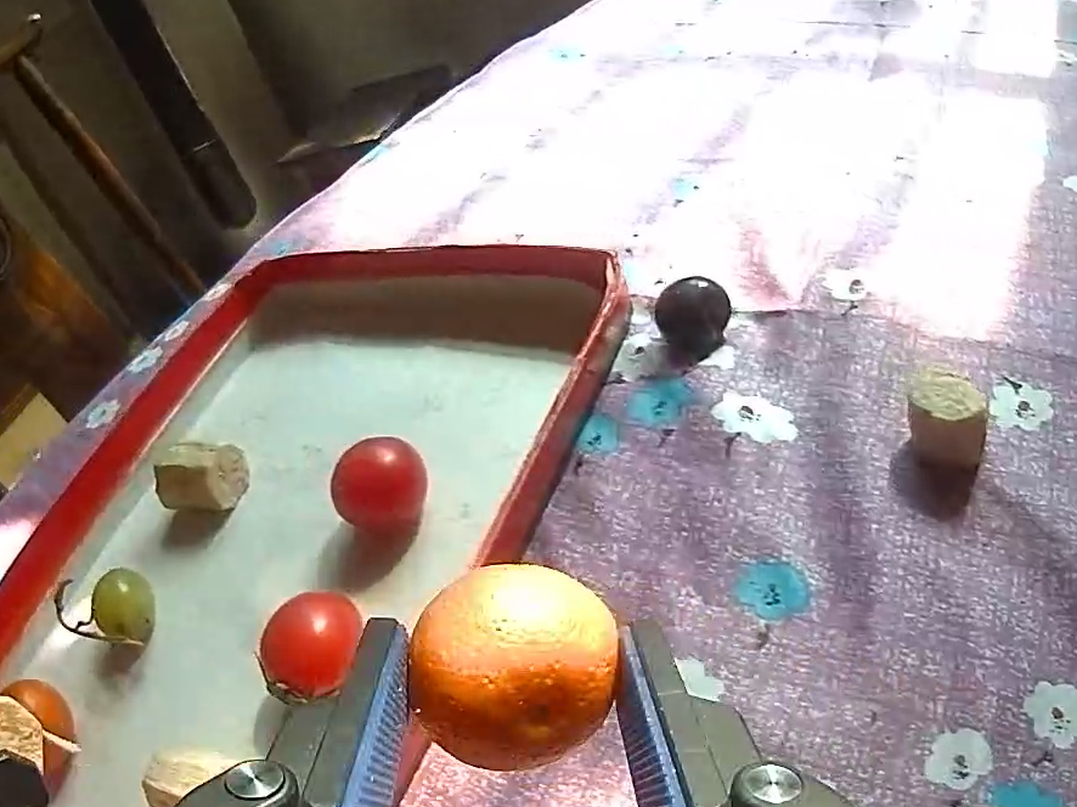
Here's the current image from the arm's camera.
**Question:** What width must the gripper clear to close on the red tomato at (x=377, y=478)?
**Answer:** approx. 3.1cm

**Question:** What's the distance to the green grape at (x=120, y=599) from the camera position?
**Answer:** approx. 24.4cm

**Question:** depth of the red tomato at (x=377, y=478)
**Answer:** approx. 23.5cm

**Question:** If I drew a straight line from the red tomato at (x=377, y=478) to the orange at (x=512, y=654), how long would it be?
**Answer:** approx. 13.4cm

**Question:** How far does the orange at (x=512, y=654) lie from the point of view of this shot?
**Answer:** approx. 11.0cm

